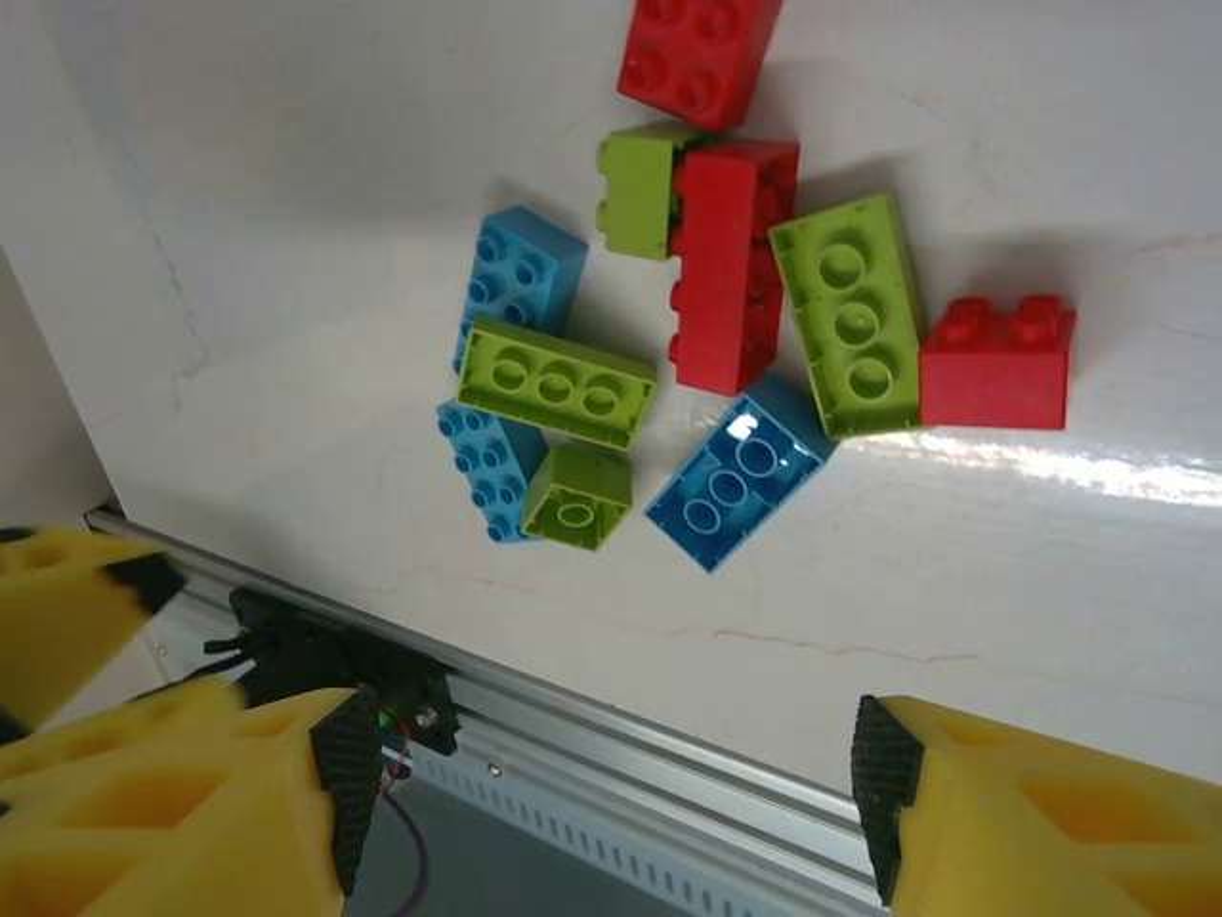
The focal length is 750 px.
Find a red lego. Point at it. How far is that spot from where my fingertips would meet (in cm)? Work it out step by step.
Where the fingertips would meet: pixel (618, 727), depth ≈ 9.4 cm
Red lego: pixel (995, 367), depth ≈ 17.1 cm
Forward = object depth − fingertip depth = 17.1 − 9.4 = 7.7 cm
Right of the fingertips ≈ 8.8 cm
Down from the fingertips ≈ -5.4 cm
Distance = √(forward² + right² + down²) = √(7.7² + 8.8² + (-5.4)²) = 12.9 cm
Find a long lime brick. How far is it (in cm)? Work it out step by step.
Position in the image: (531, 377)
Opposite edges: (465, 357), (644, 410)
Size in the image = √((644 − 465)² + (410 − 357)²) = 187 px
Actual size ≈ 6.4 cm
Depth = focal length × actual size / size in the image = 750 × 6.4 / 187 = 25.7 cm
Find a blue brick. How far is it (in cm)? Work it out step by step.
Position in the image: (766, 447)
Opposite edges: (709, 437), (778, 506)
Size in the image = √((778 − 709)² + (506 − 437)²) = 98 px
Actual size ≈ 3.0 cm
Depth = focal length × actual size / size in the image = 750 × 3.0 / 98 = 23.0 cm
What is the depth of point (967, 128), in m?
0.180
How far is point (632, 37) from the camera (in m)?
0.194
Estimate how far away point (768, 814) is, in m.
0.333
